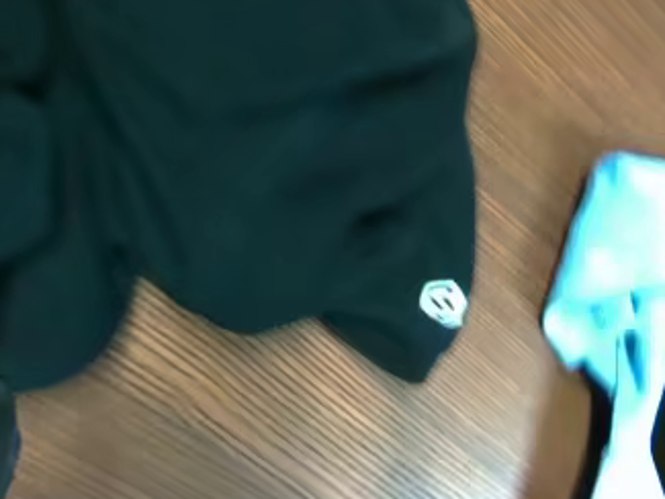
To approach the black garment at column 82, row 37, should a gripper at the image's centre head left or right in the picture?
left

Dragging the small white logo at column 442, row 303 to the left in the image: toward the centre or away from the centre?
toward the centre

